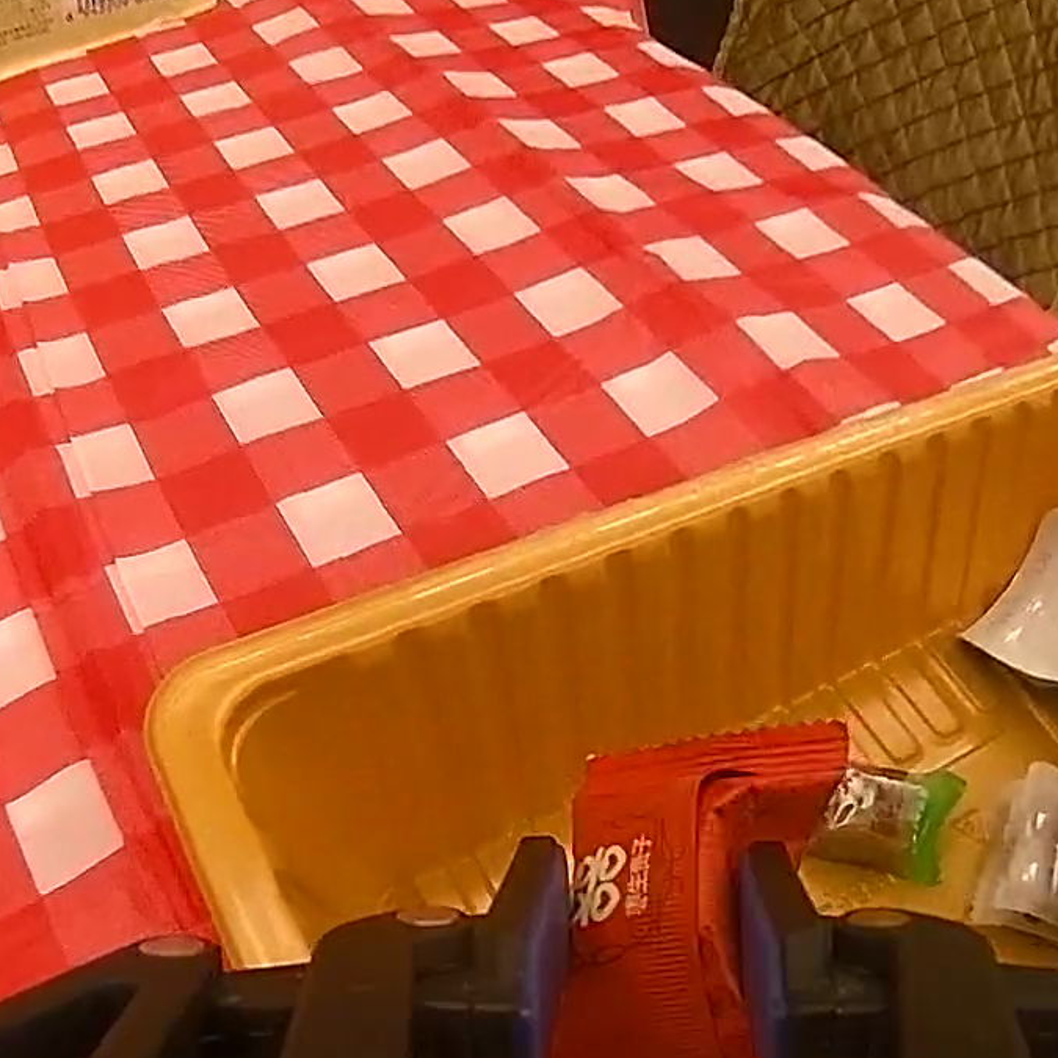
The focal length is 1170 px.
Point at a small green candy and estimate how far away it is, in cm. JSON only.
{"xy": [894, 822], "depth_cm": 26.4}
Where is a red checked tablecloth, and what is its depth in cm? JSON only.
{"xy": [220, 250], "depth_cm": 40.5}
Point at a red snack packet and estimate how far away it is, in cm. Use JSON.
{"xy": [674, 845], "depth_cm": 13.9}
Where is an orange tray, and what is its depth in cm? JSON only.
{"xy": [627, 594], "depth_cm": 25.0}
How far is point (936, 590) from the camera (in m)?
0.313
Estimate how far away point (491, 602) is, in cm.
23.2
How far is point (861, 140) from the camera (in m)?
0.943
